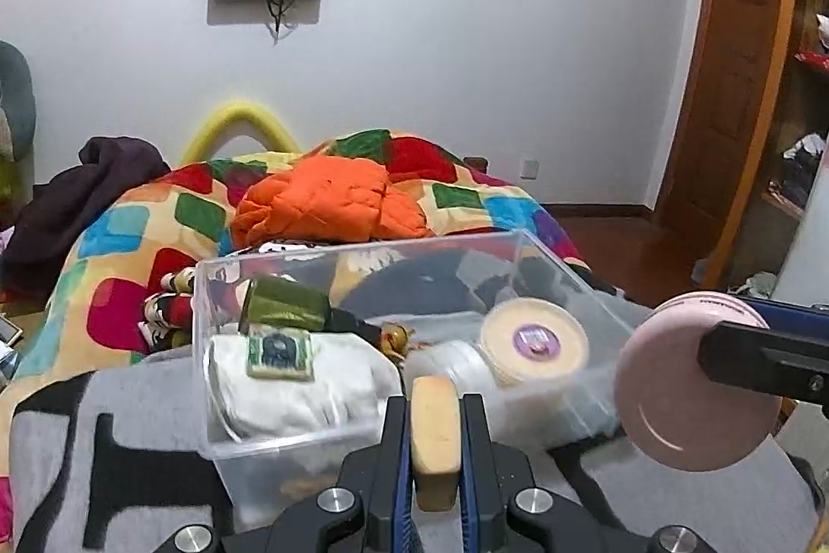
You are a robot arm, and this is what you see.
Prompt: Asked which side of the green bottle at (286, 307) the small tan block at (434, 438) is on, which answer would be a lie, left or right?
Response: left

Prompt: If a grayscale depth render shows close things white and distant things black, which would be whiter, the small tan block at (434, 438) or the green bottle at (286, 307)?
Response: the small tan block

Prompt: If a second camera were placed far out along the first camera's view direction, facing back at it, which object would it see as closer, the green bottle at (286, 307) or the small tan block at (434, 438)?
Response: the green bottle

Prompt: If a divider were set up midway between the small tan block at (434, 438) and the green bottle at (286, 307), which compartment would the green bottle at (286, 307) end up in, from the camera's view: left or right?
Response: left

